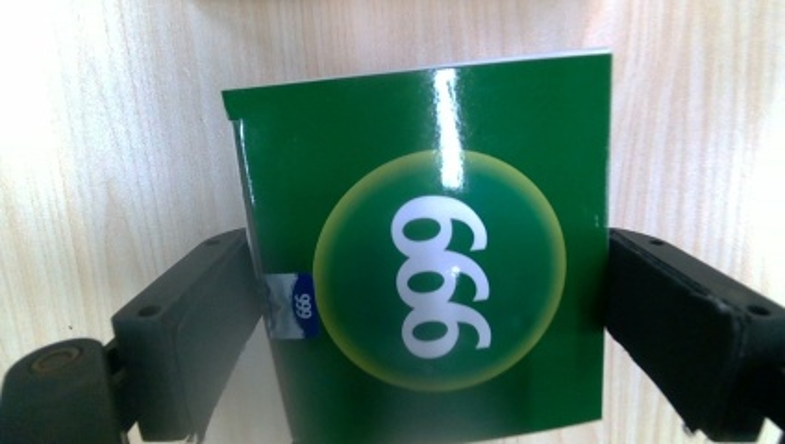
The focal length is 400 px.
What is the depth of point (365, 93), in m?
0.07
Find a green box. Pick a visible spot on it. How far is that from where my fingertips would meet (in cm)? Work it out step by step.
Where the fingertips would meet: at (423, 245), depth ~ 11.2 cm
Green box: at (426, 171), depth ~ 7.4 cm
Forward = object depth - fingertip depth = 7.4 - 11.2 = -3.8 cm
Right of the fingertips ~ -0.2 cm
Down from the fingertips ~ -1.6 cm
Total distance = sqrt(forward**2 + right**2 + down**2) = sqrt((-3.8)**2 + (-0.2)**2 + (-1.6)**2) = 4.1 cm
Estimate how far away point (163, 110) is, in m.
0.15
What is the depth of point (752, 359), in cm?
6.2
